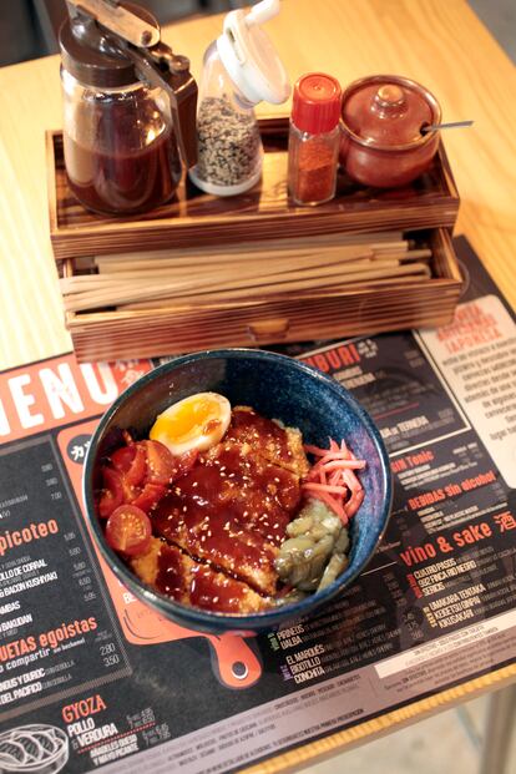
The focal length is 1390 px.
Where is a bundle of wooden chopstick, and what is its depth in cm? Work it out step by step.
Pixel: (247, 272)
Endpoints: (62, 289), (429, 254)
Apparent size = √((429 − 62)² + (289 − 254)²) = 369 px
True size ≈ 22.7 cm
Depth = focal length × true size ÷ apparent size = 1390 × 22.7 ÷ 369 = 85.5 cm
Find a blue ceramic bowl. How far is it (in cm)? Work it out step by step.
Pixel: (273, 401)
Endpoints: (114, 404), (388, 509)
Apparent size = √((388 − 114)² + (509 − 404)²) = 293 px
True size ≈ 16.9 cm
Depth = focal length × true size ÷ apparent size = 1390 × 16.9 ÷ 293 = 80.2 cm
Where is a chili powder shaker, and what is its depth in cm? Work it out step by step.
Pixel: (314, 138)
Endpoints: (309, 203), (318, 72)
Apparent size = √((318 − 309)² + (203 − 72)²) = 131 px
True size ≈ 7.8 cm
Depth = focal length × true size ÷ apparent size = 1390 × 7.8 ÷ 131 = 82.8 cm
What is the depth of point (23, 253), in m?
0.921
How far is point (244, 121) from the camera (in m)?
0.837
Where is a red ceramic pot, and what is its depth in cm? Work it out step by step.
Pixel: (388, 130)
Endpoints: (379, 187), (395, 75)
Apparent size = √((395 − 379)² + (187 − 75)²) = 113 px
True size ≈ 6.9 cm
Depth = focal length × true size ÷ apparent size = 1390 × 6.9 ÷ 113 = 84.9 cm
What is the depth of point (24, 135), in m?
0.980
